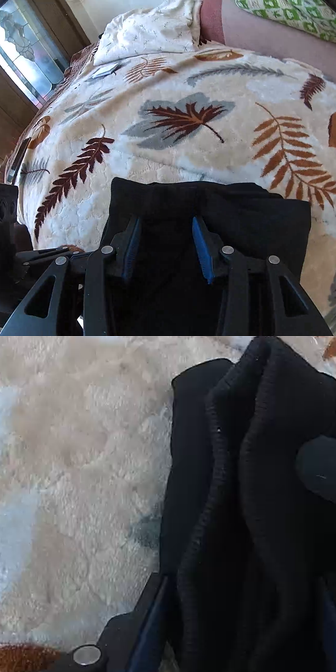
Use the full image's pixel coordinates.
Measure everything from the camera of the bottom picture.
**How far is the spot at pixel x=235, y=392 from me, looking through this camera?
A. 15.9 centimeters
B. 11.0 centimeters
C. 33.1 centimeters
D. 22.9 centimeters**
B. 11.0 centimeters

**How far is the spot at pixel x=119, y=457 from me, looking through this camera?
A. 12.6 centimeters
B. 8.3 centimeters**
A. 12.6 centimeters

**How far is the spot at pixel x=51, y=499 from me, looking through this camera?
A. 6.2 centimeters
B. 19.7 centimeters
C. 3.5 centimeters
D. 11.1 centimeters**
D. 11.1 centimeters

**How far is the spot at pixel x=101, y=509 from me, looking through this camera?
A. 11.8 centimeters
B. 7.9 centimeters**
A. 11.8 centimeters

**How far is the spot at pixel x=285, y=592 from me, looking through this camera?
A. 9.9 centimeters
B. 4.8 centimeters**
A. 9.9 centimeters

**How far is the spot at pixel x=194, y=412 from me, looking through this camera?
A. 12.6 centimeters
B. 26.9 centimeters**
A. 12.6 centimeters

